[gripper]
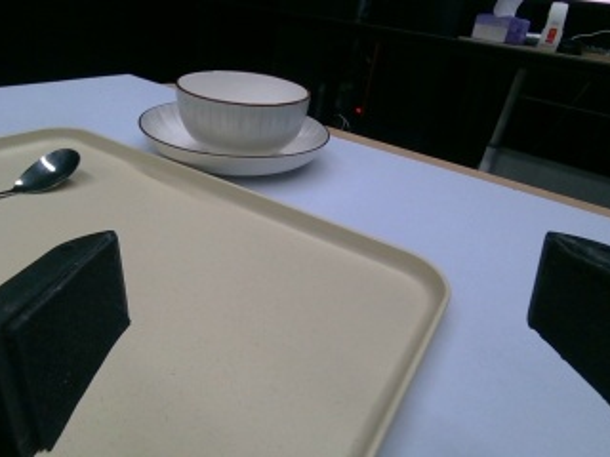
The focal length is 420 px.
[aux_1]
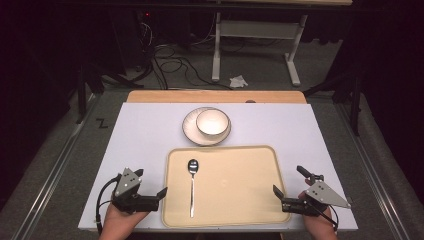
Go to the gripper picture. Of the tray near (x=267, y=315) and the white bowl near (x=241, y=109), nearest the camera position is the tray.
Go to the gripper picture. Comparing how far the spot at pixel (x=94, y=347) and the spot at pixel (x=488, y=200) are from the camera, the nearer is the spot at pixel (x=94, y=347).
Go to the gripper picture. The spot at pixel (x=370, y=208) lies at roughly 337 mm from the camera.
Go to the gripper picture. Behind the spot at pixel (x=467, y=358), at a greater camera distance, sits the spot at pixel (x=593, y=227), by 154 mm.
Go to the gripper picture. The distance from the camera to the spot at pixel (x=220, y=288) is 224 mm.
